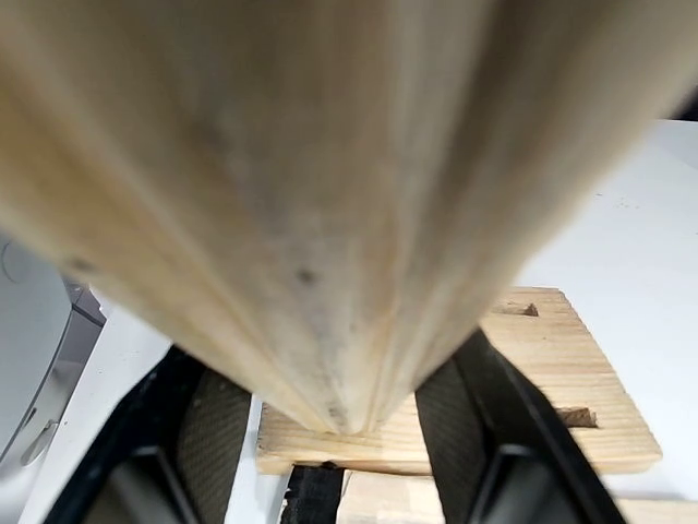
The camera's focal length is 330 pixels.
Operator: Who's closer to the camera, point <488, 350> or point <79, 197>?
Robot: point <79, 197>
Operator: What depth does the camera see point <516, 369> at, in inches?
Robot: 2.6 inches
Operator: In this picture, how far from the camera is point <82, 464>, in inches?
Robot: 2.2 inches
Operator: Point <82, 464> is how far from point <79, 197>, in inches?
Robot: 1.8 inches
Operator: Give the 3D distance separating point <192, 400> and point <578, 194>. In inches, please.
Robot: 3.0 inches
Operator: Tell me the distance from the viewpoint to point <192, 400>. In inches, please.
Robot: 2.4 inches
